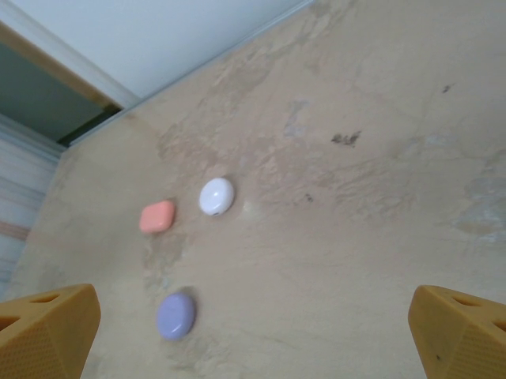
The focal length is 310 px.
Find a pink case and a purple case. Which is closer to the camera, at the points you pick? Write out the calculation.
Pink case: pixel (157, 216), depth ~ 43.8 cm
Purple case: pixel (175, 315), depth ~ 33.8 cm
Compare the depths: 33.8 < 43.8
Answer: purple case
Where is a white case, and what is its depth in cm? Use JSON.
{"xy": [216, 196], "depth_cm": 38.3}
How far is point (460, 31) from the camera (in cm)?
30.6
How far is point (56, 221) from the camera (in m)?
0.689
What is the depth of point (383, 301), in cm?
24.4
